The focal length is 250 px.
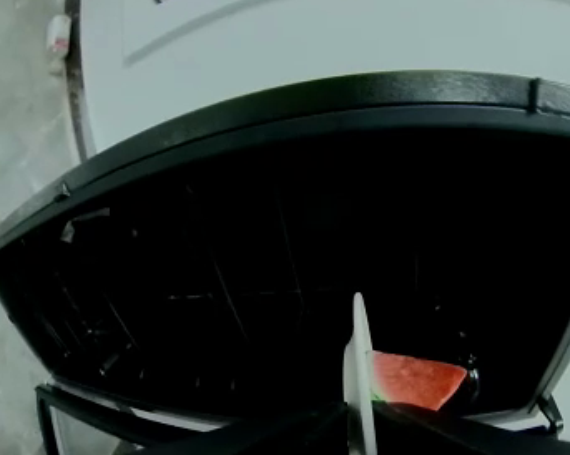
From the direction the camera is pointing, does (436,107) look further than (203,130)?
No

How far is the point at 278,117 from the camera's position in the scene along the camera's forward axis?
0.16 meters

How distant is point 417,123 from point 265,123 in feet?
0.31

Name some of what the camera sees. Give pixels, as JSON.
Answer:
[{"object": "watermelon slice", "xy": [412, 381]}, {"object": "plate", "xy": [361, 420]}]

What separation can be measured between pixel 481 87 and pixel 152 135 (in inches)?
8.92

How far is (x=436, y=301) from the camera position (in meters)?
0.37

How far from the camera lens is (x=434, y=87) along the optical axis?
0.413 ft

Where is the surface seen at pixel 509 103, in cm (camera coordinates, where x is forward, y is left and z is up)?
(11.1, -12.8, 8.5)

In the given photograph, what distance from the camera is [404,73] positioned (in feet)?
0.43

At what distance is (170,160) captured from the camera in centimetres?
19.6

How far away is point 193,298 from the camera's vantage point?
67.2 cm

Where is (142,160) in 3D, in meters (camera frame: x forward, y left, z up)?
(0.203, 0.115, 0.055)

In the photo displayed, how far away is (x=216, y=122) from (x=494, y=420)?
423 millimetres

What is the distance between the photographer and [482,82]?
114 mm

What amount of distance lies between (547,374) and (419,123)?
303mm

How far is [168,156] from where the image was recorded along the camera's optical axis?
0.20 m
